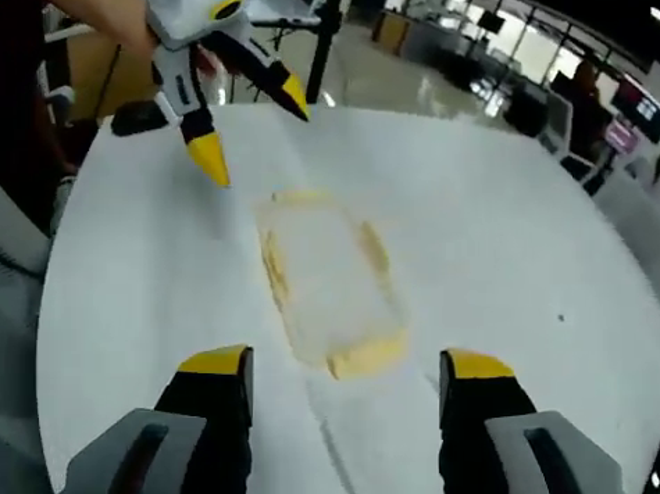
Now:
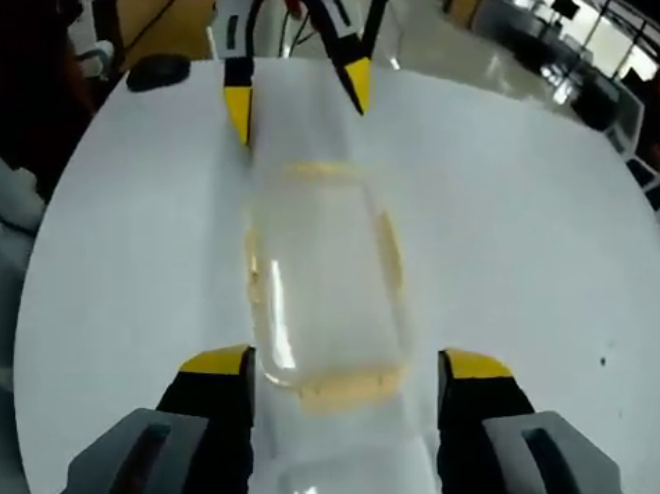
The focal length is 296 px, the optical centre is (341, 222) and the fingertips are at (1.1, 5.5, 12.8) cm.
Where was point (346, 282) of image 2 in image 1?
[343, 280]
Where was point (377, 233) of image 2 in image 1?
[360, 240]
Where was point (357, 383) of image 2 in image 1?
[369, 356]
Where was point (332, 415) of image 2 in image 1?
[355, 384]
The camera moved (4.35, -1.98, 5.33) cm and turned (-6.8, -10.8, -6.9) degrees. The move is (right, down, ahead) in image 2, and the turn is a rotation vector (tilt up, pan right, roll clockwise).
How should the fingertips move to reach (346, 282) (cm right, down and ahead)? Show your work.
Match in image 1: (343, 280)
Lens distortion: small
With the camera's turn undone = (343, 280) rotated by (6.8, 10.8, 6.9) degrees = (394, 248)
Shift in x = 394 − 346 = 48 px
Pixels from centre = 394 − 341 = 53 px
Depth = (focal length × move right − pixels from centre × move ahead) ÷ shift = (296 × 4.35 − 53 × 5.33) ÷ 48 = (1287.6 − 282.49) ÷ 48 = 1005.11 ÷ 48 = 20.9 cm
Right of the camera = (x − centre x) × depth ÷ focal length = (346 − 341) × 20.9 ÷ 296 = 0.4 cm
Down from the camera = (y − centre y) × depth ÷ focal length = (282 − 222) × 20.9 ÷ 296 = 4.2 cm
Offset = (right, down, depth) − fingertips = (0.4, 4.2, 20.9) − (1.1, 5.5, 12.8) = (-0.7, -1.3, 8.1) cm
Between the fingers? no
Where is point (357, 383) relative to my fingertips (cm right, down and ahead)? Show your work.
Match in image 1: (369, 356)
Lens distortion: too large to triangulate
Depth by eye ≈ 17.3 cm
Right of the camera ≈ 1.0 cm
Down from the camera ≈ 10.5 cm
Offset = (right, down, depth) − fingertips = (1.0, 10.5, 17.3) − (1.1, 5.5, 12.8) = (-0.1, 5.0, 4.5) cm
Between the fingers? no
